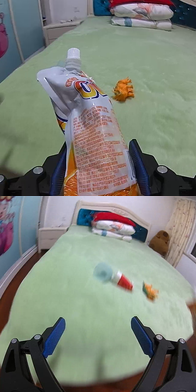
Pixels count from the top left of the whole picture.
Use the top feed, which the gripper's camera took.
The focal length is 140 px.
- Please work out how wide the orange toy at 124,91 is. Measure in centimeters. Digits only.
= 5.3
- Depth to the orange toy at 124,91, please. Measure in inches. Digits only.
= 13.0
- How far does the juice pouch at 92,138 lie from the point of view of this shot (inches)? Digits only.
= 3.6
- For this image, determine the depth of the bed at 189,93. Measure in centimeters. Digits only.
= 35.6
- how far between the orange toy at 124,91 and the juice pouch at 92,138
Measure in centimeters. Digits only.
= 25.3
